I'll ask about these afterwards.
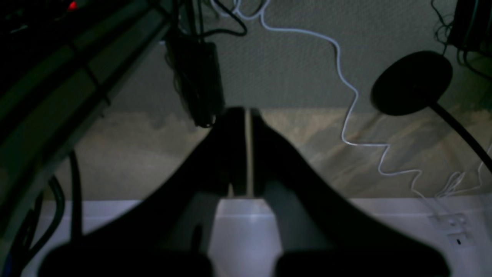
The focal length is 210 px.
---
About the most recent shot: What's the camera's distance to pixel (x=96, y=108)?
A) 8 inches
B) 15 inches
A

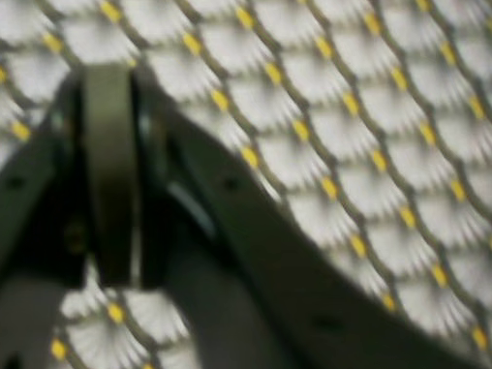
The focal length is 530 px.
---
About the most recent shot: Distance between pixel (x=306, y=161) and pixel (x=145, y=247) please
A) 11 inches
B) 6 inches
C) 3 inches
B

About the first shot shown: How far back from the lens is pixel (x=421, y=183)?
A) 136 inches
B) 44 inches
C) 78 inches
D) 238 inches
B

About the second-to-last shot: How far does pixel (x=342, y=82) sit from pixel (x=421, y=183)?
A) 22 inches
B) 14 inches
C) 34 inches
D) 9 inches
C

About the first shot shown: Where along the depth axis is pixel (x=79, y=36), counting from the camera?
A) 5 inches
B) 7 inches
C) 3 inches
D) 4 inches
B

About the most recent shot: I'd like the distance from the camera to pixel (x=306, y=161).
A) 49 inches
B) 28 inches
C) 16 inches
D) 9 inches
D

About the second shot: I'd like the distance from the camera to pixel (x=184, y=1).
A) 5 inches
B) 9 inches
B

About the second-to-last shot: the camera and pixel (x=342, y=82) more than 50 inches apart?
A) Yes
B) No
B

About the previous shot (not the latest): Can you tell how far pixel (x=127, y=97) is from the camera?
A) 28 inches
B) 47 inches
A

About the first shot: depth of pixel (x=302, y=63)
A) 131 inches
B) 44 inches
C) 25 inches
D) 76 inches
C

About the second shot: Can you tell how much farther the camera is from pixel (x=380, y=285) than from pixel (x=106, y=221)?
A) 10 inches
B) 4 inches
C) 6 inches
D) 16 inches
C

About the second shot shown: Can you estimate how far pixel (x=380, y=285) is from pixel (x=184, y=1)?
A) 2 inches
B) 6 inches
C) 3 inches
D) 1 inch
B

